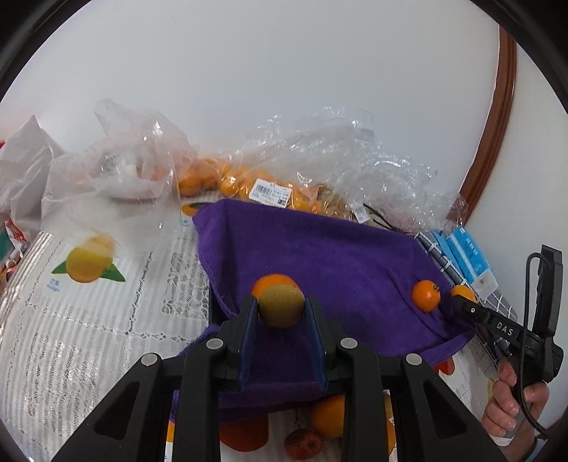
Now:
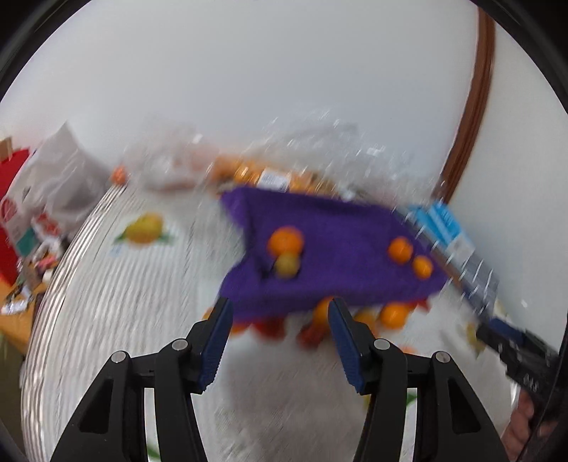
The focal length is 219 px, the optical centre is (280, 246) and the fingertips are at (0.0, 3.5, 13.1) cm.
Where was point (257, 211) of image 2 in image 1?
[241, 236]
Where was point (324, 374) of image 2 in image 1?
out of view
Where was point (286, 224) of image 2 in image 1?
[281, 255]
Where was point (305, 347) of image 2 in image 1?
[299, 458]
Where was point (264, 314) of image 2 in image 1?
[234, 422]
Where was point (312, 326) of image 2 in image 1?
[308, 434]
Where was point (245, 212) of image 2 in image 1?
[220, 242]
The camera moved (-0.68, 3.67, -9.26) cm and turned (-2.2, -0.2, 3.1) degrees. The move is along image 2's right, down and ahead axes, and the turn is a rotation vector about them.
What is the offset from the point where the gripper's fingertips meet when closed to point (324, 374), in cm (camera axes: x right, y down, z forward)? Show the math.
Match in image 1: out of view, so can't triangulate
Depth ≈ 17.3 cm
Right of the camera ≈ 4.0 cm
Down from the camera ≈ 11.6 cm
Offset = (right, down, depth) - fingertips = (4.0, 11.6, 17.3) - (0.0, 3.5, 13.1) = (4.0, 8.1, 4.2) cm
Between the fingers? no
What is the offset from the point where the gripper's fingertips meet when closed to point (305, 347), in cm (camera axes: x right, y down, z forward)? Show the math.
Match in image 1: (299, 458)
Lens distortion: too large to triangulate
Depth ≈ 19.2 cm
Right of the camera ≈ 2.3 cm
Down from the camera ≈ 9.6 cm
Offset = (right, down, depth) - fingertips = (2.3, 9.6, 19.2) - (0.0, 3.5, 13.1) = (2.3, 6.1, 6.1) cm
Between the fingers? no
